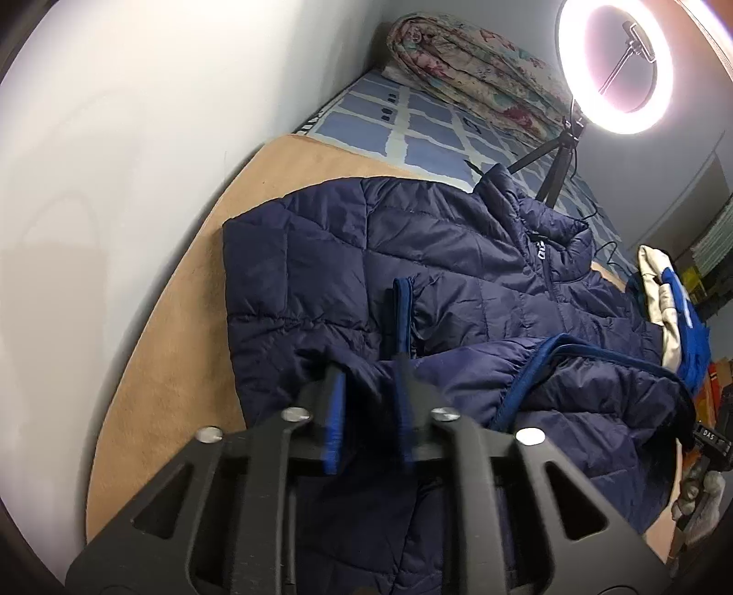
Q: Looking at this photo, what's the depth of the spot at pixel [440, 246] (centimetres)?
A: About 24.9 centimetres
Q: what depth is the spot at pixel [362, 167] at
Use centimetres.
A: About 31.1 centimetres
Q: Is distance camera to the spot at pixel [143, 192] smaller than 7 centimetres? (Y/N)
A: N
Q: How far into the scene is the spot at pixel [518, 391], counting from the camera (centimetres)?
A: About 15.0 centimetres
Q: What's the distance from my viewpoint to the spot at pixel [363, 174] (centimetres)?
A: About 30.3 centimetres
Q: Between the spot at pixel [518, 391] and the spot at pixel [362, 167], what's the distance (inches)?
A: About 11.0 inches
